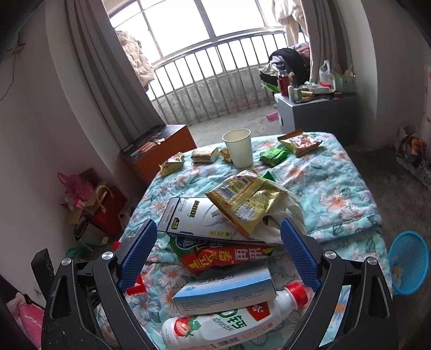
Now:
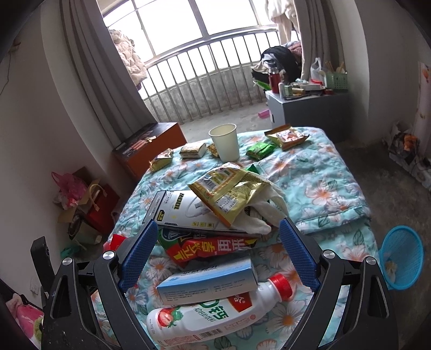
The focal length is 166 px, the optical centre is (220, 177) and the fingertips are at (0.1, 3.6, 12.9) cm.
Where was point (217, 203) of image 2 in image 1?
[236, 212]
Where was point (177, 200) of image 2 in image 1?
[193, 208]
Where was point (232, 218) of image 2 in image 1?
[251, 228]
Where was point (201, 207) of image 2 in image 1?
[218, 216]
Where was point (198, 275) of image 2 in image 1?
[216, 284]
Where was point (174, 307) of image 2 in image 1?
[190, 317]
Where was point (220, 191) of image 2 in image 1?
[239, 200]
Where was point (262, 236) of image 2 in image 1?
[279, 245]
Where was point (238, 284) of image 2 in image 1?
[257, 294]
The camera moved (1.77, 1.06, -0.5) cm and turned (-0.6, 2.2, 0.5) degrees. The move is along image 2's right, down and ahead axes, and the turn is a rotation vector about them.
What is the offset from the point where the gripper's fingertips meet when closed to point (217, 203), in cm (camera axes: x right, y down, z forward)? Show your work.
In image 1: (236, 212)
Lens distortion: small
Without the rotation = (236, 212) rotated by (0.6, -2.2, -0.5) degrees = (230, 210)
Parallax in x = 230 - 217 = 13 px
Pixels from centre = 230 - 220 = 10 px
Depth = (focal length * move right - pixels from centre * move ahead) / parallax = (166 * 1.77 - 10 * (-0.5)) / 13 = (293.82 - (-5)) / 13 = 298.82 / 13 = 23.0 cm
Right of the camera = (x - centre x) * depth / focal length = (217 - 220) * 23.0 / 166 = -0.4 cm
Down from the camera = (y - centre y) * depth / focal length = (203 - 177) * 23.0 / 166 = 3.6 cm
Offset = (right, down, depth) - fingertips = (-0.4, 3.6, 23.0) - (0.1, 3.6, 12.9) = (-0.5, 0.0, 10.1) cm
Between the fingers? no
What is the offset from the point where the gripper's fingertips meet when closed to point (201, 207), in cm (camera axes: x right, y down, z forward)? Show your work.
In image 1: (218, 216)
Lens distortion: small
Without the rotation = (218, 216) rotated by (0.6, -2.2, -0.5) degrees = (212, 214)
Parallax in x = 212 - 201 = 11 px
Pixels from centre = 212 - 220 = -8 px
Depth = (focal length * move right - pixels from centre * move ahead) / parallax = (166 * 1.77 - (-8) * (-0.5)) / 11 = (293.82 - 4) / 11 = 289.82 / 11 = 26.3 cm
Right of the camera = (x - centre x) * depth / focal length = (201 - 220) * 26.3 / 166 = -3.0 cm
Down from the camera = (y - centre y) * depth / focal length = (207 - 177) * 26.3 / 166 = 4.8 cm
Offset = (right, down, depth) - fingertips = (-3.0, 4.8, 26.3) - (0.1, 3.6, 12.9) = (-3.1, 1.2, 13.4) cm
Between the fingers? no
